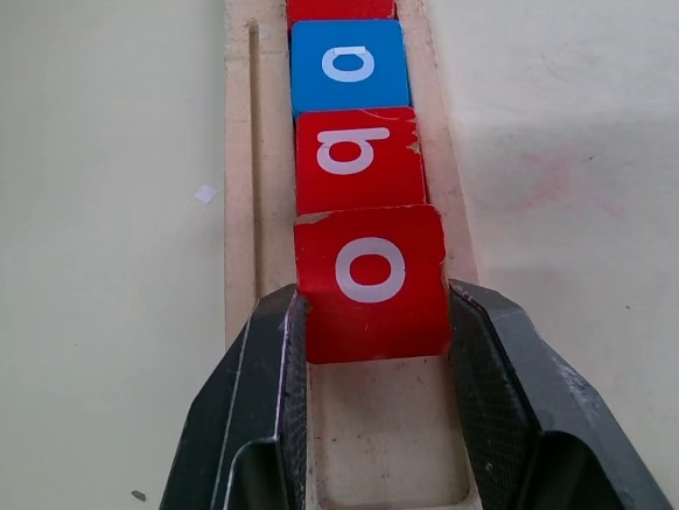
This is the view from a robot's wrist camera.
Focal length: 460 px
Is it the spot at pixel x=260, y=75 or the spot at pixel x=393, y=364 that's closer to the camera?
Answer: the spot at pixel x=393, y=364
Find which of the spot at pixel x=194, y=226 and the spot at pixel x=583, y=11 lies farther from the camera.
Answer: the spot at pixel x=583, y=11
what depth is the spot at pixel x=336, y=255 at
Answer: 9.4 cm
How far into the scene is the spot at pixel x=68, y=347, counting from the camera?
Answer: 10.7 cm
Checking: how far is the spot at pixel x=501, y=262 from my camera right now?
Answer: 11.2 cm
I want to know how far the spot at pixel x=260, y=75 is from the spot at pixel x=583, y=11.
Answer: 10.1 cm
